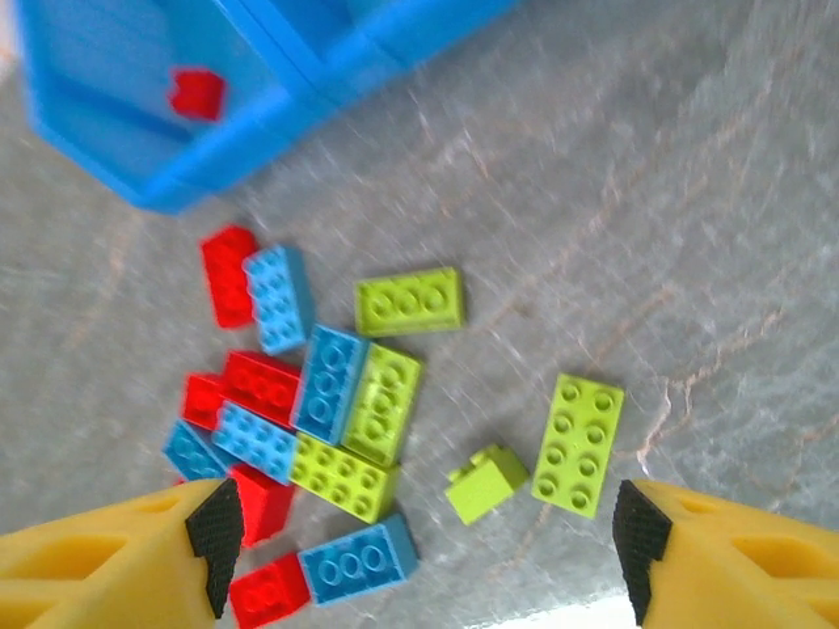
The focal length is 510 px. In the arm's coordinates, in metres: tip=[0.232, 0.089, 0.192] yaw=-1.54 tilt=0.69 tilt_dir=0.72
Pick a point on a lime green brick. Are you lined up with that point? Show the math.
Lime green brick: at (584, 418)
Where the gripper would land if lowered vertically: (594, 401)
Gap right in the image ~ -0.005 m
Gap up in the image ~ -0.008 m
Image right, in the arm's axes = (cos(yaw), sin(yaw)) = (cos(-1.54), sin(-1.54)) = (0.031, -1.000)
Image up, in the arm's axes = (-sin(yaw), cos(yaw)) = (1.000, 0.031)
Move = gap right * image right + gap up * image up = -0.005 * (0.031, -1.000) + (-0.008) * (1.000, 0.031) = (-0.008, 0.005) m
New position = tip + move = (0.232, 0.089) + (-0.008, 0.005) = (0.224, 0.094) m
Length of the move = sqrt((-0.008)**2 + 0.005**2) = 0.009 m
Lined up (within 0.02 m)? 0.009 < 0.02, so yes
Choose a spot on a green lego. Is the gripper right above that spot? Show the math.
Green lego: at (417, 302)
Where the gripper would land if lowered vertically: (594, 401)
Gap right in the image ~ -0.095 m
Gap up in the image ~ 0.052 m
Image right, in the arm's axes = (cos(yaw), sin(yaw)) = (cos(-1.54), sin(-1.54)) = (0.031, -1.000)
Image up, in the arm's axes = (-sin(yaw), cos(yaw)) = (1.000, 0.031)
Move = gap right * image right + gap up * image up = -0.095 * (0.031, -1.000) + 0.052 * (1.000, 0.031) = (0.049, 0.097) m
New position = tip + move = (0.232, 0.089) + (0.049, 0.097) = (0.281, 0.186) m
Length of the move = sqrt(0.049**2 + 0.097**2) = 0.109 m
Lined up (within 0.02 m)? 0.109 >= 0.02, so no
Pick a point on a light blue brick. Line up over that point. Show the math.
Light blue brick: at (371, 560)
Where the gripper would land if lowered vertically: (594, 401)
Gap right in the image ~ -0.120 m
Gap up in the image ~ -0.092 m
Image right, in the arm's axes = (cos(yaw), sin(yaw)) = (cos(-1.54), sin(-1.54)) = (0.031, -1.000)
Image up, in the arm's axes = (-sin(yaw), cos(yaw)) = (1.000, 0.031)
Move = gap right * image right + gap up * image up = -0.120 * (0.031, -1.000) + (-0.092) * (1.000, 0.031) = (-0.096, 0.117) m
New position = tip + move = (0.232, 0.089) + (-0.096, 0.117) = (0.136, 0.206) m
Length of the move = sqrt((-0.096)**2 + 0.117**2) = 0.151 m
Already lined up (within 0.02 m)? 0.151 >= 0.02, so no
